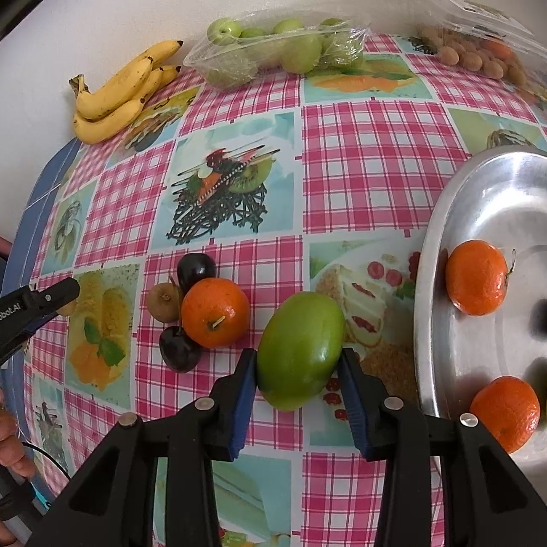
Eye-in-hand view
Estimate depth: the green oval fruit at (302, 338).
About 4.1 inches.
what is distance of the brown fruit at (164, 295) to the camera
The depth is 5.5 inches.
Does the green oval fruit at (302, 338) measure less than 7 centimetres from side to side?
yes
